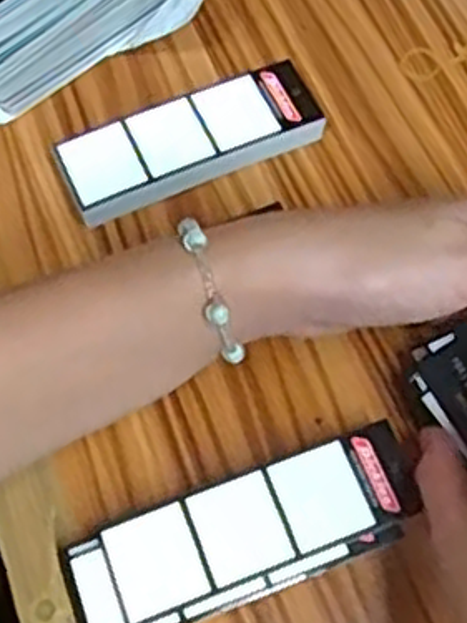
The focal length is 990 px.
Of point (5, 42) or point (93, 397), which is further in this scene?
point (5, 42)

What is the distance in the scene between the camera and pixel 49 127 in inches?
18.99

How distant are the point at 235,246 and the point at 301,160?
16.2 cm

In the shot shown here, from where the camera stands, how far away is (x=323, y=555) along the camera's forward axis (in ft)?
1.23

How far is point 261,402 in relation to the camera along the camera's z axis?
1.375 feet

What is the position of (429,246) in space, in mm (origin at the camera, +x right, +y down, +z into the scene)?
(64, -21, 323)

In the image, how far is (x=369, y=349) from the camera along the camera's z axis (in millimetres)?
422

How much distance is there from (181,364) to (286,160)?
6.54 inches

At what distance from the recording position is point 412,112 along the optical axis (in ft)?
1.60

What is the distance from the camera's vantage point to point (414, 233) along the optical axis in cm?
32.5

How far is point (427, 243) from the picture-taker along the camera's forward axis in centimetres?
32.3

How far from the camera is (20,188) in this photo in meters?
0.46

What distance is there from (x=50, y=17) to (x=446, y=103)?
7.88 inches

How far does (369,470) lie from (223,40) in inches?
9.20

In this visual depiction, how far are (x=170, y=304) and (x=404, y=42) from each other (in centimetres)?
24.6

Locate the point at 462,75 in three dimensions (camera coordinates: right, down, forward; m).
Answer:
(0.117, -0.120, 0.495)

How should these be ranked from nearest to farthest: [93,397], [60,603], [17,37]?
[93,397], [60,603], [17,37]

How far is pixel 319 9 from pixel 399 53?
48 mm

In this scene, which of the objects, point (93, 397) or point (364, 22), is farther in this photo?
point (364, 22)

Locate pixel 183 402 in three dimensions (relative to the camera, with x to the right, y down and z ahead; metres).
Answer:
(-0.021, 0.037, 0.414)

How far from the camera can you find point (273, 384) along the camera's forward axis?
1.378 ft

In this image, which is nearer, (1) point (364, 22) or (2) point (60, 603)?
(2) point (60, 603)

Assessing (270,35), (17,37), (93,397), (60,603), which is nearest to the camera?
(93,397)
